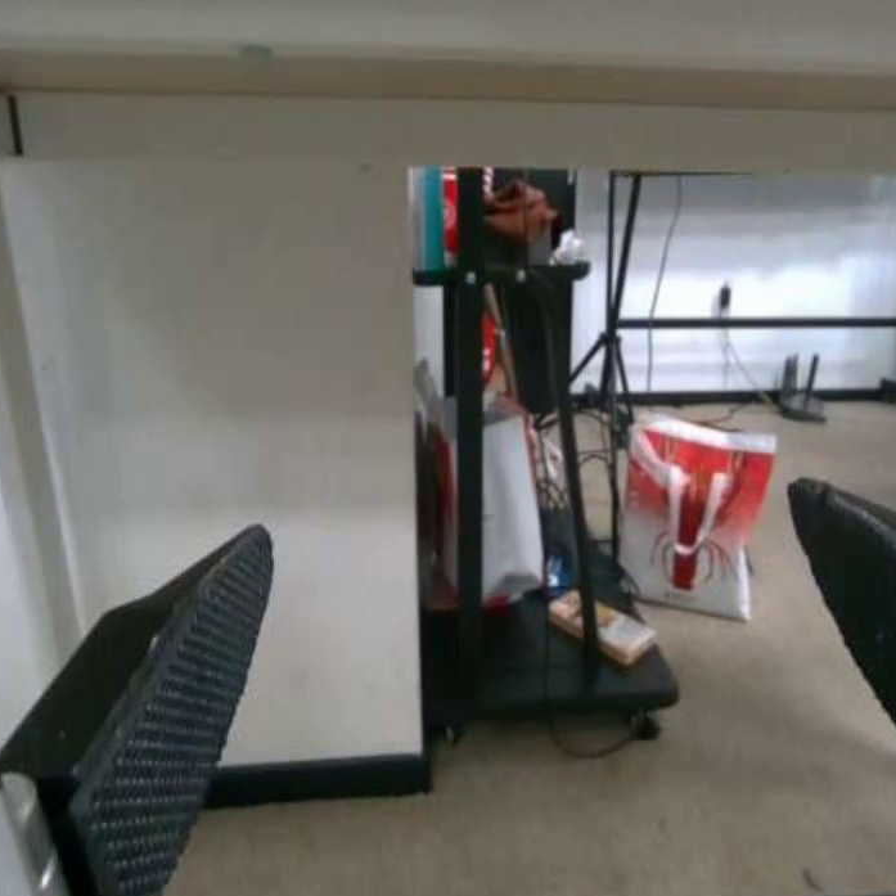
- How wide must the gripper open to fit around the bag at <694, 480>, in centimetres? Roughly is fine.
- Roughly 25 centimetres.
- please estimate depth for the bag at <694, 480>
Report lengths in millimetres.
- The depth is 1278 millimetres.
